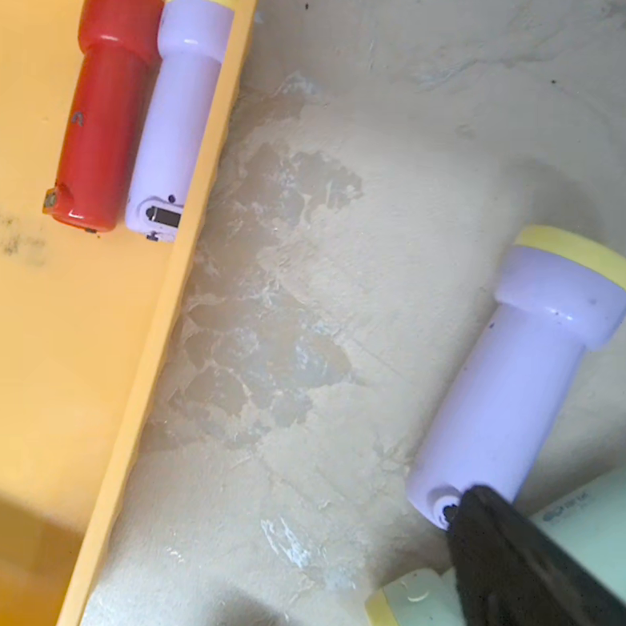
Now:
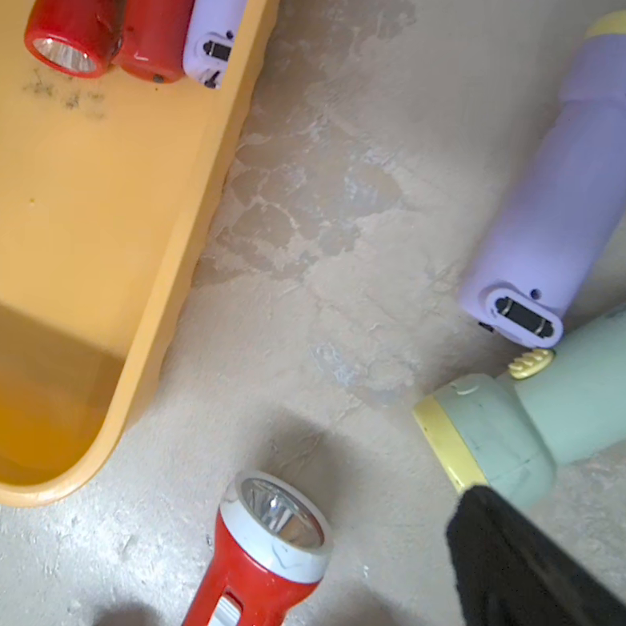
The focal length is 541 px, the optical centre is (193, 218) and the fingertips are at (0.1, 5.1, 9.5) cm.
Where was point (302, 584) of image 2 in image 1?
out of view
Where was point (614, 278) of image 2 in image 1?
[551, 465]
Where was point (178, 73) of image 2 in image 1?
[119, 230]
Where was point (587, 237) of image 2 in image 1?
[523, 445]
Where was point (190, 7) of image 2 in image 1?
[130, 168]
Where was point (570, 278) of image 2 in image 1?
[511, 483]
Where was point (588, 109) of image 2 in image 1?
[521, 317]
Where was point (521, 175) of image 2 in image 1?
[462, 365]
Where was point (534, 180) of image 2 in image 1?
[474, 380]
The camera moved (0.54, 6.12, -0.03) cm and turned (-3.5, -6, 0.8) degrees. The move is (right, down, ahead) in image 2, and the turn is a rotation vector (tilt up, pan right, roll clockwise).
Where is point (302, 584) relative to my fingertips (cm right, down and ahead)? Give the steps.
Match in image 1: out of view, so can't triangulate
Estimated depth ≈ 21.2 cm
Right of the camera ≈ 4.3 cm
Down from the camera ≈ 13.4 cm
From the fingertips = (right, down, depth) - fingertips = (4.3, 13.4, 21.2) - (0.1, 5.1, 9.5) = (4.2, 8.3, 11.7) cm
If I closed now, would that point be between the fingertips? no
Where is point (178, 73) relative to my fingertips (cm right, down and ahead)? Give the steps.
Match in image 1: (119, 230)
Lens distortion: small, but non-square pixels can throw off triangulation
Estimated depth ≈ 29.0 cm
Right of the camera ≈ -0.8 cm
Down from the camera ≈ -7.2 cm
From the fingertips = (right, down, depth) - fingertips = (-0.8, -7.2, 29.0) - (0.1, 5.1, 9.5) = (-0.9, -12.3, 19.5) cm
If I closed now, would that point be between the fingertips? no
